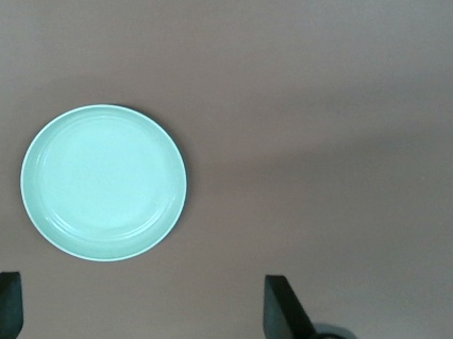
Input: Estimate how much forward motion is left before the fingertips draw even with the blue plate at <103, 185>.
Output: 353 mm.
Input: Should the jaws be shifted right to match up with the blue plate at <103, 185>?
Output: No.
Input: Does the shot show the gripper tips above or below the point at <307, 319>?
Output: Above.
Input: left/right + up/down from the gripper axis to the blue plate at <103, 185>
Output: 74 mm to the left; 46 mm down.
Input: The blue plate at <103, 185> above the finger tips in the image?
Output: Yes.
